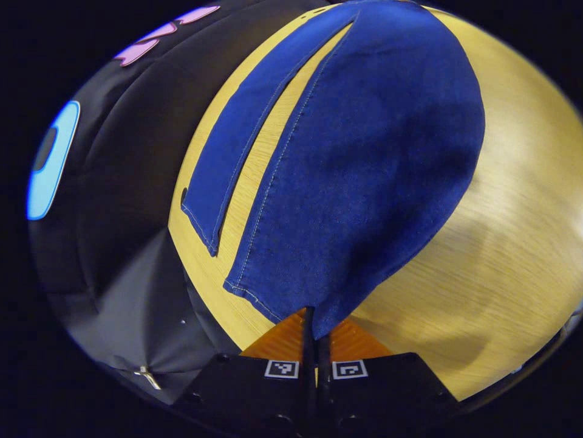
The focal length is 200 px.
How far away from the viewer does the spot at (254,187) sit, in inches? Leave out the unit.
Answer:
8.3
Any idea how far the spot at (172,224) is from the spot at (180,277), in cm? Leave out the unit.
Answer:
19.5
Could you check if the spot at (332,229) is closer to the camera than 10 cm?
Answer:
No
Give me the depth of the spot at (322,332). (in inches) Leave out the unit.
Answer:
3.5
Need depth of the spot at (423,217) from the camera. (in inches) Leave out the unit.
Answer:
3.5
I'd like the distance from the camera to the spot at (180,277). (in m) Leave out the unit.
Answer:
0.524
